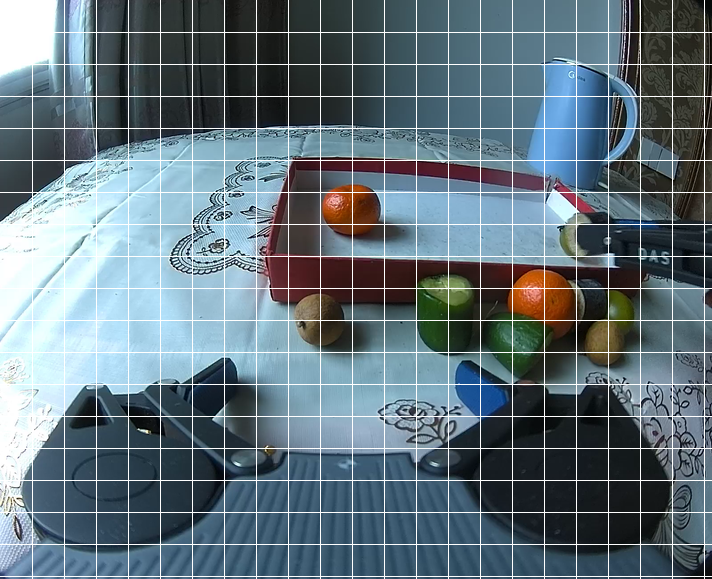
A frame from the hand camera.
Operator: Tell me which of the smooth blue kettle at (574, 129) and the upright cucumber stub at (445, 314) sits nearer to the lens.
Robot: the upright cucumber stub
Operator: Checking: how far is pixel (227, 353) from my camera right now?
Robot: 6.3 inches
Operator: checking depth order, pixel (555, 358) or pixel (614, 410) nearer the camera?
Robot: pixel (614, 410)
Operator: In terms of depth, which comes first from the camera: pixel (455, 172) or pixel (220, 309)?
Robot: pixel (220, 309)
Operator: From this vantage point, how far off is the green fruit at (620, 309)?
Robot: 6.4 inches
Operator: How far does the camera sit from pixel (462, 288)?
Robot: 6.6 inches
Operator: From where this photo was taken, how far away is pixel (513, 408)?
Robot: 3.1 inches
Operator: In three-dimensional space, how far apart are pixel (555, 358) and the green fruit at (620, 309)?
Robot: 2.5 inches
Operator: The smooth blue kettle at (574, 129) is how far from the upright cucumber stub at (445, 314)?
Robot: 20.0 inches
